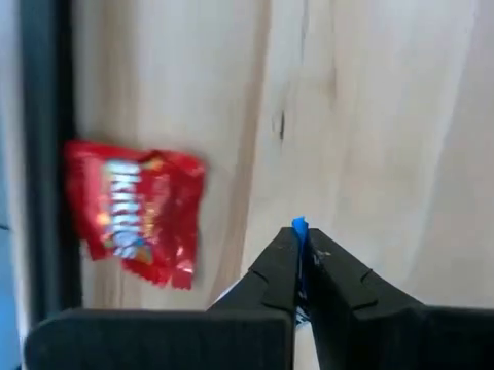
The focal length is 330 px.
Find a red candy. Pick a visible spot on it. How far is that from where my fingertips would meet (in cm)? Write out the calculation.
Where the fingertips would meet: at (302, 246), depth ~ 11.0 cm
Red candy: at (136, 189), depth ~ 16.3 cm
Forward = object depth - fingertip depth = 16.3 - 11.0 = 5.3 cm
Right of the fingertips ~ -7.6 cm
Down from the fingertips ~ -1.8 cm
Distance = sqrt(forward**2 + right**2 + down**2) = sqrt(5.3**2 + (-7.6)**2 + (-1.8)**2) = 9.4 cm
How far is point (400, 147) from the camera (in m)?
0.156
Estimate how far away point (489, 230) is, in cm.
15.9
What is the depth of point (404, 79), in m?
0.149
